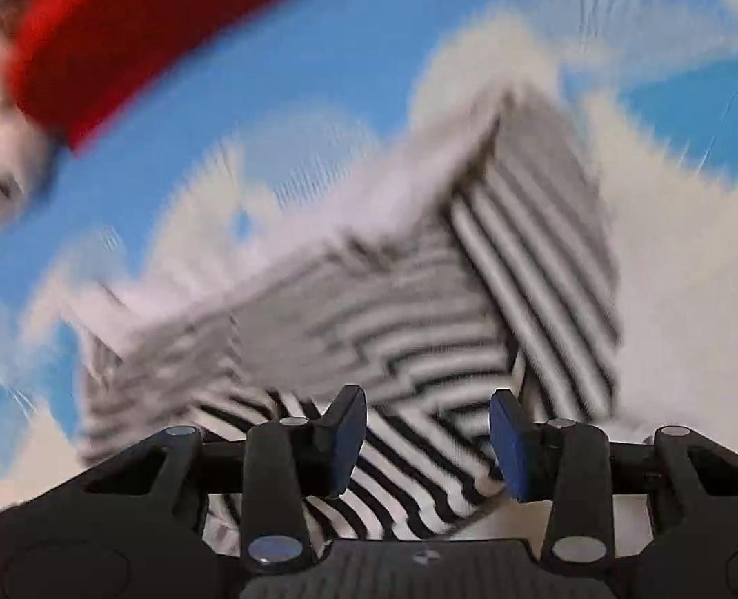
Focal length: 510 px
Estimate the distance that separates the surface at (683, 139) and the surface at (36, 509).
approx. 36.8cm
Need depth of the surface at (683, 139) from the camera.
approx. 28.4cm
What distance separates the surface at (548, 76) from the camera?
approx. 36.3cm
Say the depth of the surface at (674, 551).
approx. 4.9cm
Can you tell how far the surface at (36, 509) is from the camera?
approx. 5.9cm
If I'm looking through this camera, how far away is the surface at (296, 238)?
approx. 40.2cm
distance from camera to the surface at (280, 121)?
approx. 50.6cm
